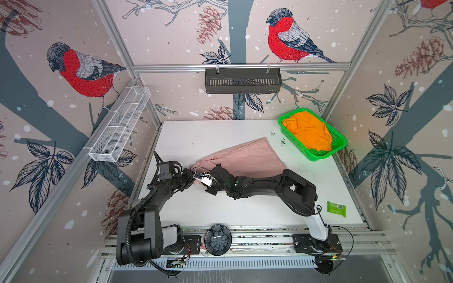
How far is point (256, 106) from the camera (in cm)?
119.5
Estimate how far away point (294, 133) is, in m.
1.11
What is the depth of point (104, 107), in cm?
77.3
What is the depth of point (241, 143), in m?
1.11
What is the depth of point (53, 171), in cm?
54.6
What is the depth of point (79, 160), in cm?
60.3
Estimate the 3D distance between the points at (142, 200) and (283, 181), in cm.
42.1
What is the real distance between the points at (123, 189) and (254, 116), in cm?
90.8
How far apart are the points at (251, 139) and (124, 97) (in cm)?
74.4
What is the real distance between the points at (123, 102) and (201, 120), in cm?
52.8
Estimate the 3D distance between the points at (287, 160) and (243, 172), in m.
0.29
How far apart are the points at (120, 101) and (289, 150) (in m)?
0.96
